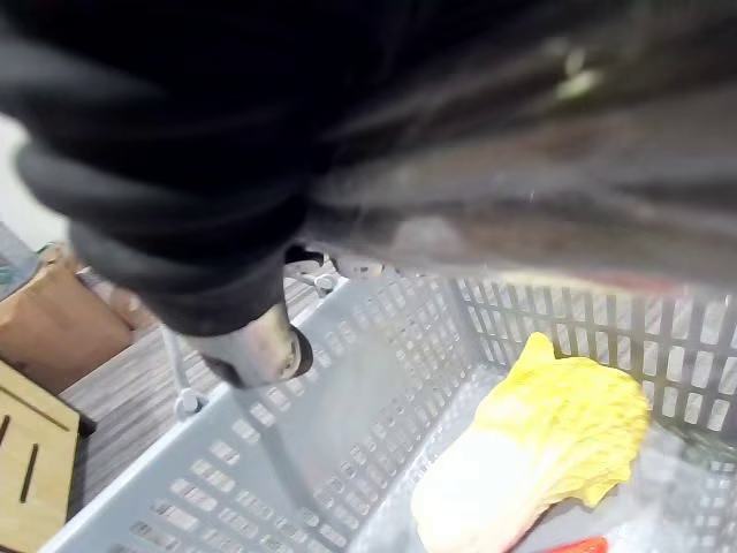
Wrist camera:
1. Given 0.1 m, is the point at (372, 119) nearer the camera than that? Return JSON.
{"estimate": true}
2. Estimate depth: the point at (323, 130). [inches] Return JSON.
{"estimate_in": 2.4}
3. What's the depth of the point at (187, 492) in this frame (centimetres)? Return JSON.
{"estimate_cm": 18.7}
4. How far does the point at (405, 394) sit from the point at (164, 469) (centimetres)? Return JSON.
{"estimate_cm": 18.3}
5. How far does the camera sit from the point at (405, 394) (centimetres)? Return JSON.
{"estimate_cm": 29.5}
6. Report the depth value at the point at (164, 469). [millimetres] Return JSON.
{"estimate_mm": 178}
